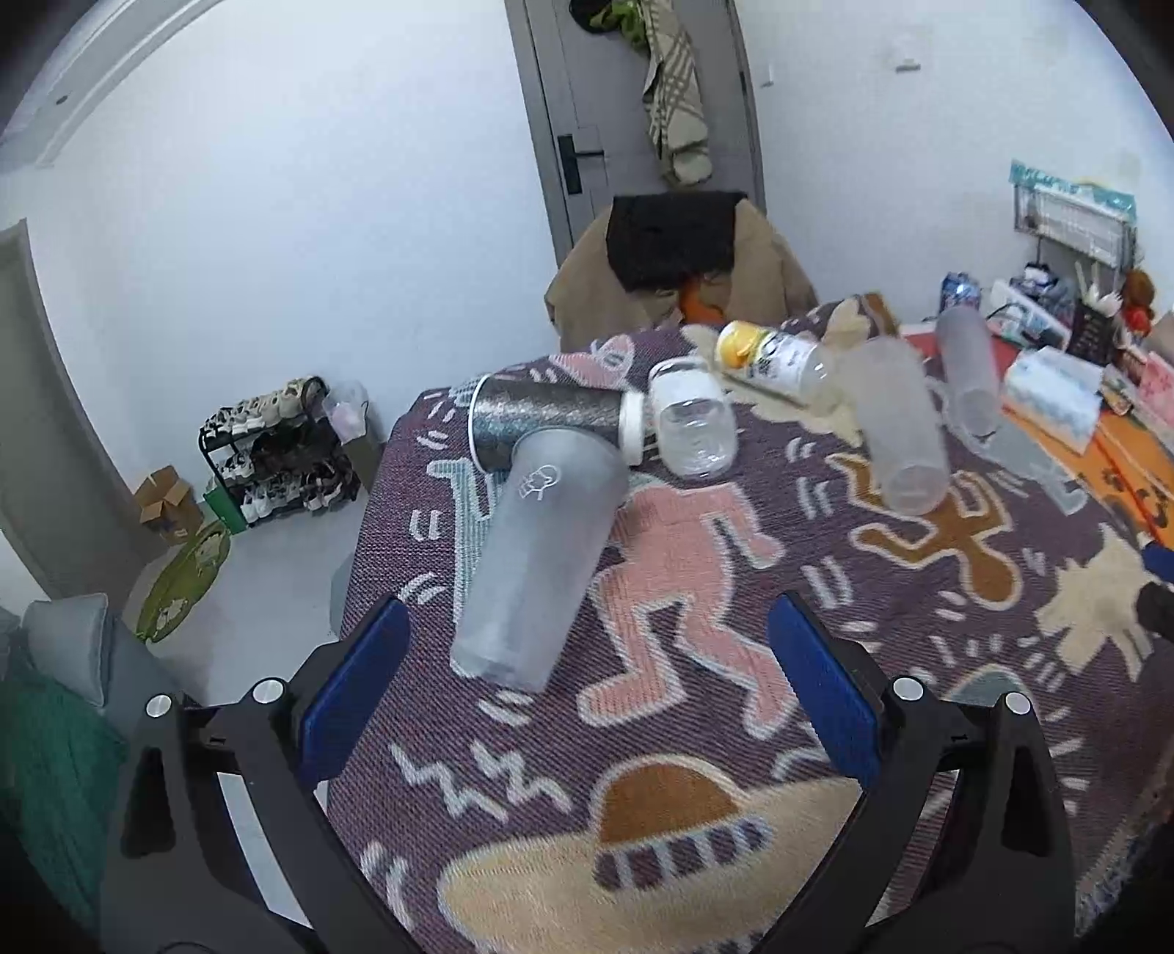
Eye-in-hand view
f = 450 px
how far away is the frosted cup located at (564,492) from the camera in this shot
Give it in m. It's about 0.279 meters away.
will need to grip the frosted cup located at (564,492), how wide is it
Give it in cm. Around 6.9 centimeters, I'd say.
